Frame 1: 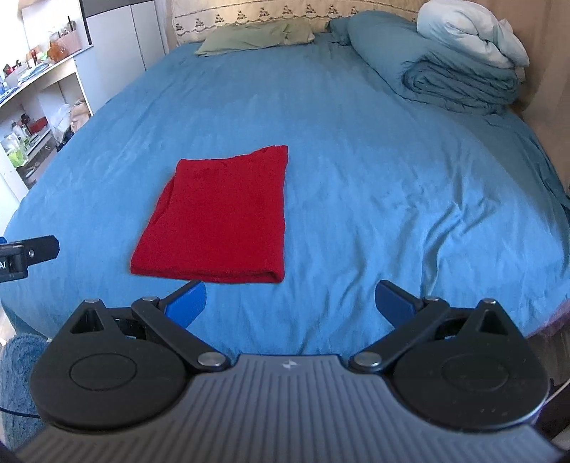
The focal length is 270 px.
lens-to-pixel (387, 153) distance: 56.7 cm
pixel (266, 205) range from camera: 46.4 cm
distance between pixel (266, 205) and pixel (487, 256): 41.5 cm
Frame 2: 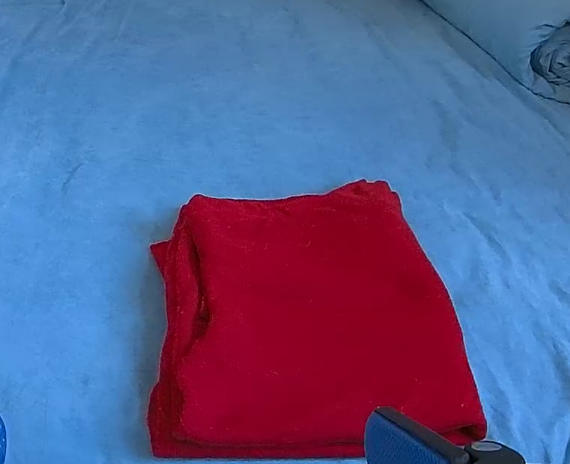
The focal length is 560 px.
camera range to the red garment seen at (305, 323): 41.1 cm
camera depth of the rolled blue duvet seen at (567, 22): 79.3 cm
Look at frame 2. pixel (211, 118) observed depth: 66.5 cm
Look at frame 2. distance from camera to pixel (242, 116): 67.6 cm
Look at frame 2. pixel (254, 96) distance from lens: 72.2 cm
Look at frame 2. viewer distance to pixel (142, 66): 77.8 cm
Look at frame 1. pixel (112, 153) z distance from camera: 63.7 cm
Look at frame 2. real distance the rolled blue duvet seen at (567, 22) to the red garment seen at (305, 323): 72.8 cm
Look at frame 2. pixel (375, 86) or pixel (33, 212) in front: pixel (33, 212)
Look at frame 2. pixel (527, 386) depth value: 39.3 cm
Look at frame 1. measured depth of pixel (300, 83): 84.3 cm
